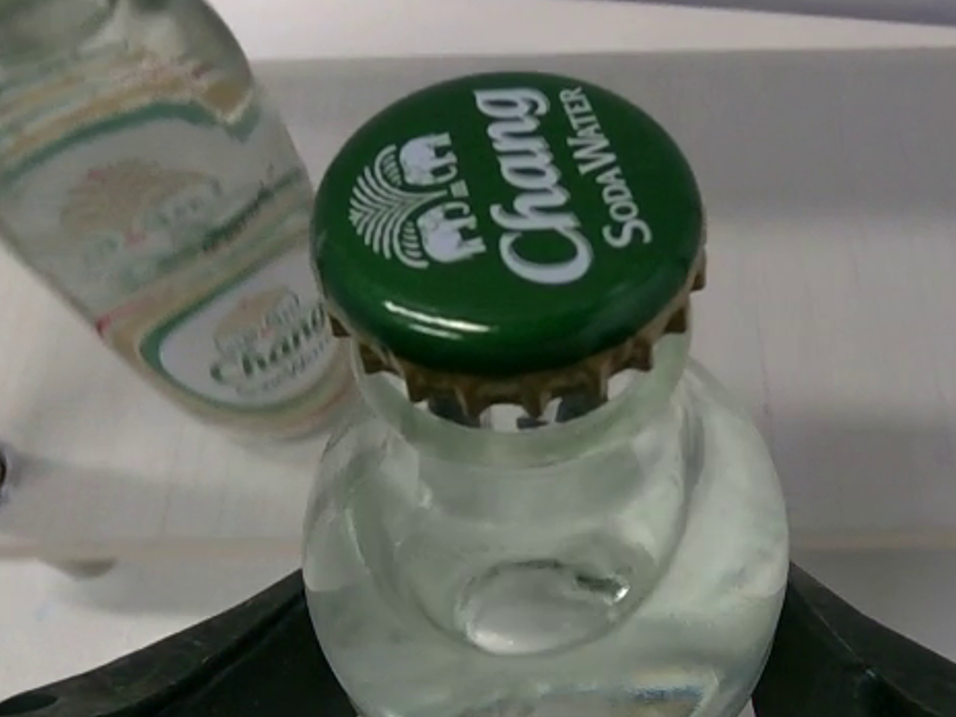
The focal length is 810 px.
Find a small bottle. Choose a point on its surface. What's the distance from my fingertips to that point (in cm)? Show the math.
Where the fingertips would meet: at (558, 564), depth ≈ 14.9 cm
Small bottle: at (91, 108), depth ≈ 14.4 cm
Ahead = object depth − fingertip depth = 14.4 − 14.9 = -0.5 cm
Right of the fingertips ≈ -8.4 cm
Down from the fingertips ≈ -8.2 cm
Total distance = √(ahead² + right² + down²) = √((-0.5)² + (-8.4)² + (-8.2)²) = 11.7 cm
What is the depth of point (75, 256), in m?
0.162
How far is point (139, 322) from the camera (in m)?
0.180
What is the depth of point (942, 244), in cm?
27.8
